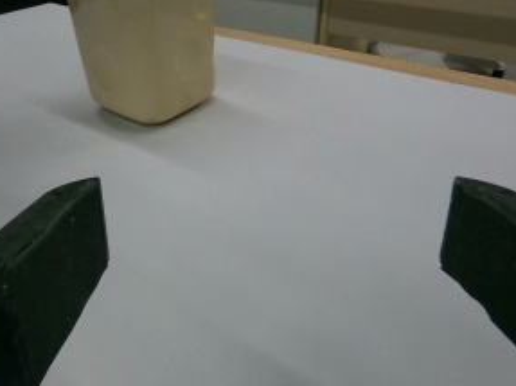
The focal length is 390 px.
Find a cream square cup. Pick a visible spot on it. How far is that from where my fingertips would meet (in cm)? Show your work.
Where the fingertips would meet: pixel (271, 192), depth ≈ 11.2 cm
Cream square cup: pixel (141, 36), depth ≈ 24.8 cm
Ahead = object depth − fingertip depth = 24.8 − 11.2 = 13.6 cm
Right of the fingertips ≈ -7.2 cm
Down from the fingertips ≈ -9.1 cm
Total distance = √(ahead² + right² + down²) = √(13.6² + (-7.2)² + (-9.1)²) = 17.9 cm
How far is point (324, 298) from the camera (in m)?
0.168
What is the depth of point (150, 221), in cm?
20.9
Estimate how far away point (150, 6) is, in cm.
24.0
